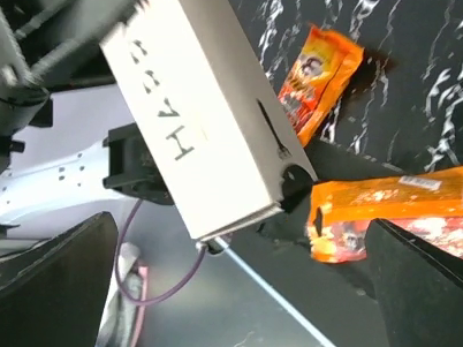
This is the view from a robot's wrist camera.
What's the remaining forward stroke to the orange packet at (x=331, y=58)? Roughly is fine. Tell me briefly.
Roughly 256 millimeters ahead of the tips.
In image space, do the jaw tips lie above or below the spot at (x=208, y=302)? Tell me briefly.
In the image, the jaw tips are above the spot at (x=208, y=302).
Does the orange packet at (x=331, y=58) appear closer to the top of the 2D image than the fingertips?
Yes.
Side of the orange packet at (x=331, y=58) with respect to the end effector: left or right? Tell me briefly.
For the orange packet at (x=331, y=58), it's right.
